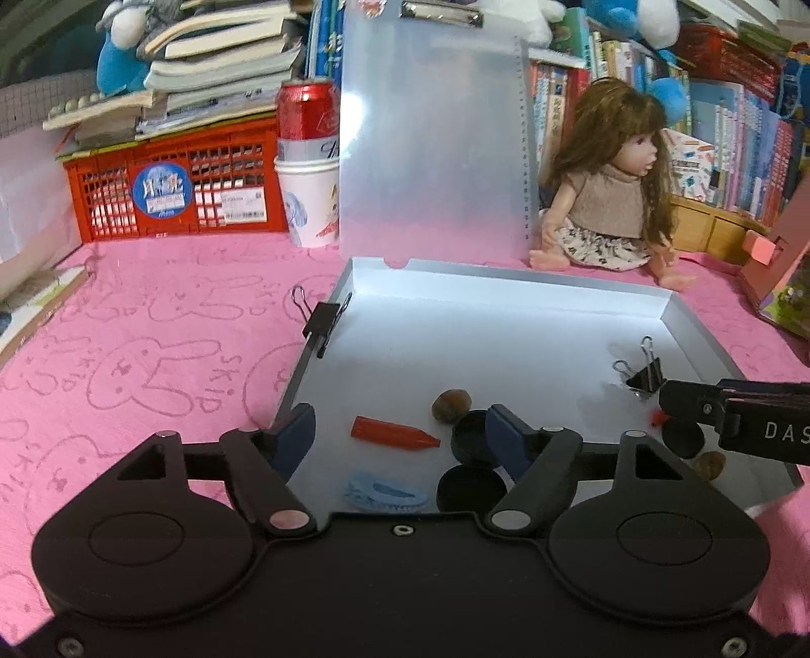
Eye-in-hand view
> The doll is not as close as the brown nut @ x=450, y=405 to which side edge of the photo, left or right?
left
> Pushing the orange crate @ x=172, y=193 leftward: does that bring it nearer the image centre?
no
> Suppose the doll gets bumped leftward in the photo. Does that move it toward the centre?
yes
